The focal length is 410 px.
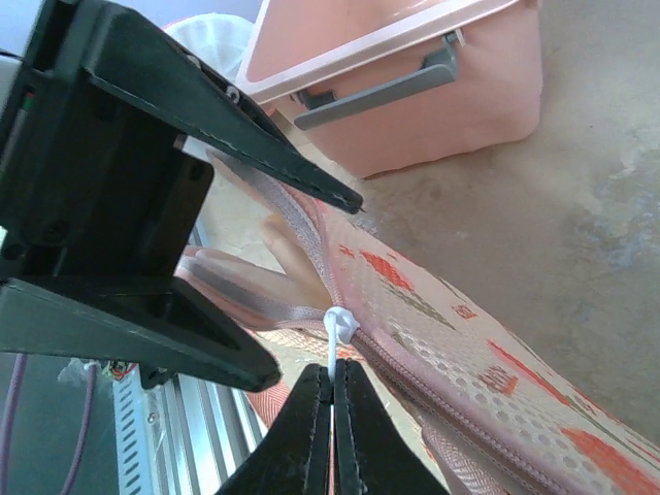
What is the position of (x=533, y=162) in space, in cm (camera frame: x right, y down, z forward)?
(15.6, -6.3, 30.7)

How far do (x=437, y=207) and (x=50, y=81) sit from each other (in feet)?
0.914

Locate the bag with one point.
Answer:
(454, 351)

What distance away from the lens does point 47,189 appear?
112 millimetres

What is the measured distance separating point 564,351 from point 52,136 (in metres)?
0.269

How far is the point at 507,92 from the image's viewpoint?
0.879ft

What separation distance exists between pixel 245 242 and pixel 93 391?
24.2cm

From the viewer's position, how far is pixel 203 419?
0.359 metres

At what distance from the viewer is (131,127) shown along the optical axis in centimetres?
12.8

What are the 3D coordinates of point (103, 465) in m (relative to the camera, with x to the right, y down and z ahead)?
(-0.222, 0.216, 0.391)

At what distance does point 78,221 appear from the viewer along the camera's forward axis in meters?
0.124

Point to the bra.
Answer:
(287,256)

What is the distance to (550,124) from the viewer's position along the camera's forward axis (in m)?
0.314

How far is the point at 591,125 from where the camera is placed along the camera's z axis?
0.972ft

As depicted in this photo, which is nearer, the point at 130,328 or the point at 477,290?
the point at 130,328

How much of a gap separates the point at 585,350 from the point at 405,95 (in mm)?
184

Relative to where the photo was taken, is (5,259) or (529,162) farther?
(529,162)

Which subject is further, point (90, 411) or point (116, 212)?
point (90, 411)

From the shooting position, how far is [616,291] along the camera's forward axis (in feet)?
0.787
